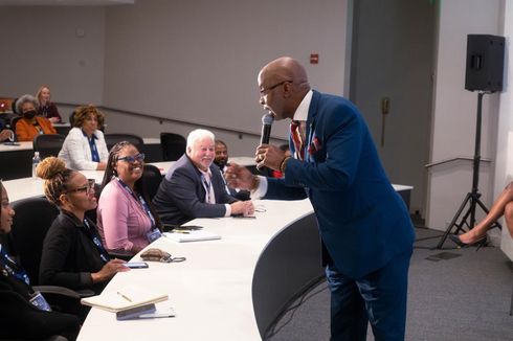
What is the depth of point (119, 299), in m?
2.434
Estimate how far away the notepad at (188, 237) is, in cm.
371.3
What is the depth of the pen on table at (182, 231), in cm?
379.9
